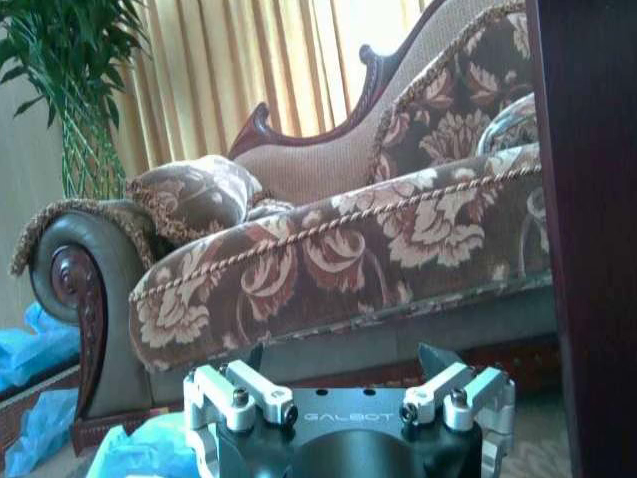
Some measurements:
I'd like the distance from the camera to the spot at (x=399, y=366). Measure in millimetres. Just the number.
767
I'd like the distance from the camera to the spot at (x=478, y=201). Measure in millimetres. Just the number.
641
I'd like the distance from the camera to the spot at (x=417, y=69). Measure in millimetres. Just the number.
1553
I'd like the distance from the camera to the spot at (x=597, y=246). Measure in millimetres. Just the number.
344
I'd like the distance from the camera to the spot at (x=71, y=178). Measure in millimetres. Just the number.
1779
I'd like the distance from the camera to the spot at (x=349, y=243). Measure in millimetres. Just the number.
688
